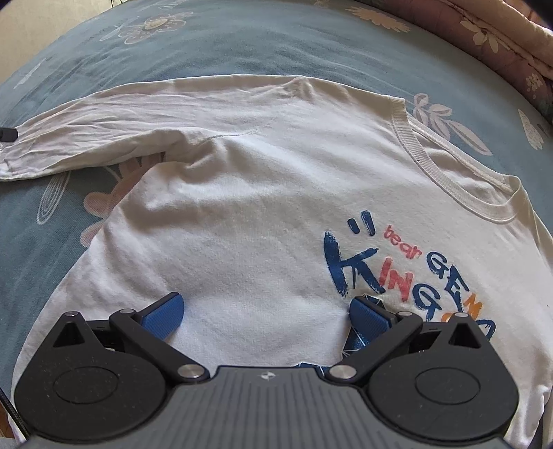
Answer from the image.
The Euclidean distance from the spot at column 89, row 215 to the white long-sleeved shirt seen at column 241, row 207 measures 12.7 cm.
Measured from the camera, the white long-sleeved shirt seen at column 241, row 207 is 16.9 cm away.
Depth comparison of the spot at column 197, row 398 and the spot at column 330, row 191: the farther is the spot at column 330, row 191.
